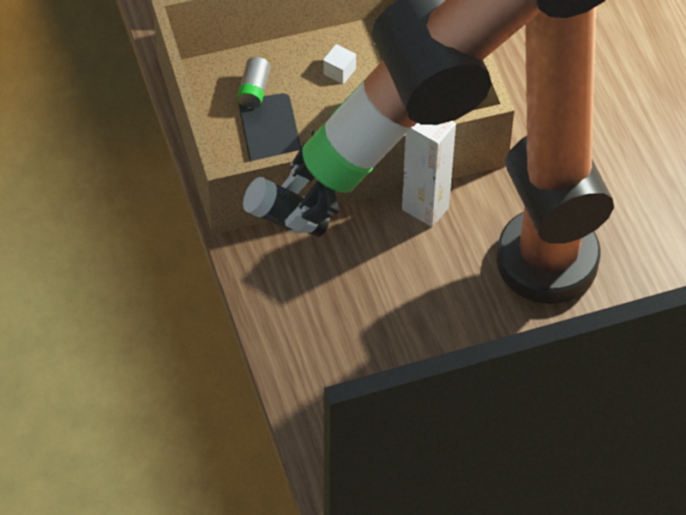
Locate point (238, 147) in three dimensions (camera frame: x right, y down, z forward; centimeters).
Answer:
(-13.7, -14.5, 290.2)

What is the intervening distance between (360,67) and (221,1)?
213mm

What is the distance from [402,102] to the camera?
7.736 feet

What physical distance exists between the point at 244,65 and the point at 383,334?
46.0 cm

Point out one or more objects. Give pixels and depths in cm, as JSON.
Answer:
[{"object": "cube", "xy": [339, 63], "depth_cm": 294.0}, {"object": "battery", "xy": [253, 82], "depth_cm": 290.9}]

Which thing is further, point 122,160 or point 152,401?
point 122,160

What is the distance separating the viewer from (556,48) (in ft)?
7.789

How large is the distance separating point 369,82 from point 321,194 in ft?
0.457

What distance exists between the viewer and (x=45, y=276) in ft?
12.410

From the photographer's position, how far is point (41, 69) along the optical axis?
403.0cm

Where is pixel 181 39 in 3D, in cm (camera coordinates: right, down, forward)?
(-21.6, -29.1, 294.6)

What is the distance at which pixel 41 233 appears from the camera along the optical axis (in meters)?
3.832

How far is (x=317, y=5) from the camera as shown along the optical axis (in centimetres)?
297.0

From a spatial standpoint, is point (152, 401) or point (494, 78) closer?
point (494, 78)

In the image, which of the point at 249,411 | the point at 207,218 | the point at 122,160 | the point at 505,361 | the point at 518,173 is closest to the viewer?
the point at 505,361

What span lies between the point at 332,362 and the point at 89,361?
3.445 feet

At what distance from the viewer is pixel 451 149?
2.741 meters

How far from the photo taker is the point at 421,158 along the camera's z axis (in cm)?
273.3
